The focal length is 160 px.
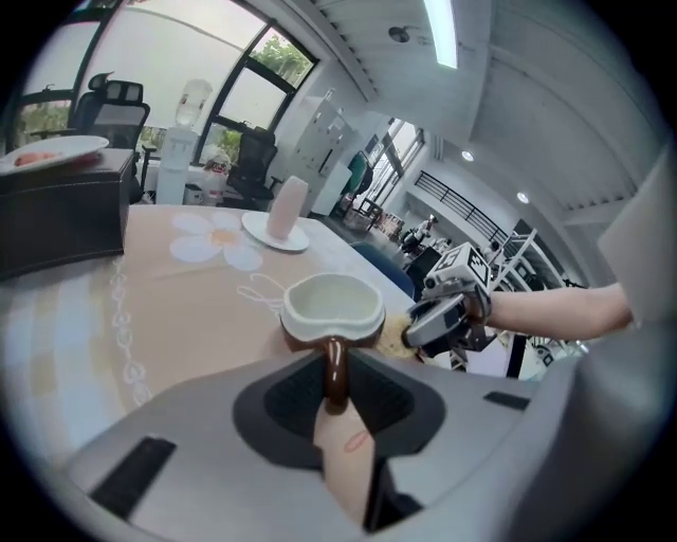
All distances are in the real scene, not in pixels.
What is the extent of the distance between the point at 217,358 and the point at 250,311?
6.4 cm

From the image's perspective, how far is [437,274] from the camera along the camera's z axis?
236 mm

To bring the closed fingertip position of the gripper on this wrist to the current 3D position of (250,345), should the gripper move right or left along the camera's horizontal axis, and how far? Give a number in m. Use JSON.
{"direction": "left", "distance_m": 0.092}

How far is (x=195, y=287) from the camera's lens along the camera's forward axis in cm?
14.4

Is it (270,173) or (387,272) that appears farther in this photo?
(270,173)

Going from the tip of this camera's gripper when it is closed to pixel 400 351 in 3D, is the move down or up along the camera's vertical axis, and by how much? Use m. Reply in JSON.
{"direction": "down", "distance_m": 0.039}

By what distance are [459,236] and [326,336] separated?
218.70 inches

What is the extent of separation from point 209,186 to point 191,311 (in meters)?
2.140

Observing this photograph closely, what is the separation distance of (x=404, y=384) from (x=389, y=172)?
5.039 m

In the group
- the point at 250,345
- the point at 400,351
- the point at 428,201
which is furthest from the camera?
the point at 428,201

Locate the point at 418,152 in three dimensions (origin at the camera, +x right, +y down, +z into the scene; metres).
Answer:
(2.538, -3.601, 3.905)

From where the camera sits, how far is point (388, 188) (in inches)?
173.83

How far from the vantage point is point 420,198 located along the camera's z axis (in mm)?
4290

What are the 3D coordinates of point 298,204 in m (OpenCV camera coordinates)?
(-0.074, -0.134, 0.307)

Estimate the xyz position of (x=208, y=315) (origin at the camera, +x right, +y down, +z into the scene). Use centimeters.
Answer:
(-12.7, 4.6, 13.3)

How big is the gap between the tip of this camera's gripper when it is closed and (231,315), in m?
0.125

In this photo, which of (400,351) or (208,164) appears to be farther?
(208,164)

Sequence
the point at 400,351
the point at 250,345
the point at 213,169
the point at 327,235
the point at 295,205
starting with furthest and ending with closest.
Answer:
the point at 213,169, the point at 327,235, the point at 295,205, the point at 400,351, the point at 250,345

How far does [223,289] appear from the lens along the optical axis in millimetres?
166

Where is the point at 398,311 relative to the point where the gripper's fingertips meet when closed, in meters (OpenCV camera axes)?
(0.143, 0.046, 0.253)

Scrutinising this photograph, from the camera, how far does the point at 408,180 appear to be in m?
4.253

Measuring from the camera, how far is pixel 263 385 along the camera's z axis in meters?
0.058

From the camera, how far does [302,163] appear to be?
1907mm

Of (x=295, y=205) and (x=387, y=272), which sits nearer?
(x=295, y=205)

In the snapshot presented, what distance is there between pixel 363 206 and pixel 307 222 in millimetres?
3513

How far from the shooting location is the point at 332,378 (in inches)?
3.94

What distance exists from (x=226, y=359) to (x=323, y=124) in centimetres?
252.0
